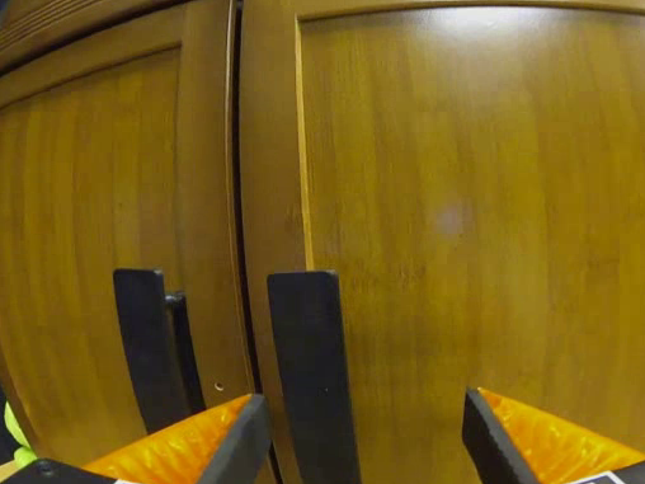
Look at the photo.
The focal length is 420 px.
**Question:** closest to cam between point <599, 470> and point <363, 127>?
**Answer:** point <599, 470>

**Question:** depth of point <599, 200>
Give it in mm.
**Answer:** 170

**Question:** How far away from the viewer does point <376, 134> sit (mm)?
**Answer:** 194

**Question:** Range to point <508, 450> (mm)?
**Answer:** 95

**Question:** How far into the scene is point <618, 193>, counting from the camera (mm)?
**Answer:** 166

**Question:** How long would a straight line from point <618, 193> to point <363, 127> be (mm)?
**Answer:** 140

